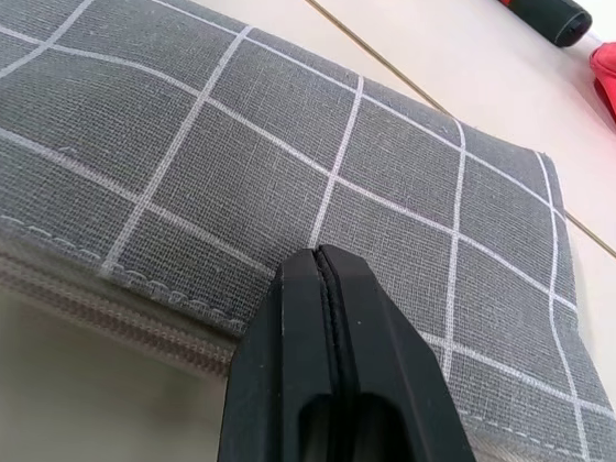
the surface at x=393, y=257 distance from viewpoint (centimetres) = 10.7
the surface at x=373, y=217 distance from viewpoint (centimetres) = 11.3
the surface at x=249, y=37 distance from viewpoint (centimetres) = 13.0
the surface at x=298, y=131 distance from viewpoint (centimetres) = 11.8
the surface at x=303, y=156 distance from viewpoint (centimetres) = 11.4
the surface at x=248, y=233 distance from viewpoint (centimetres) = 9.4
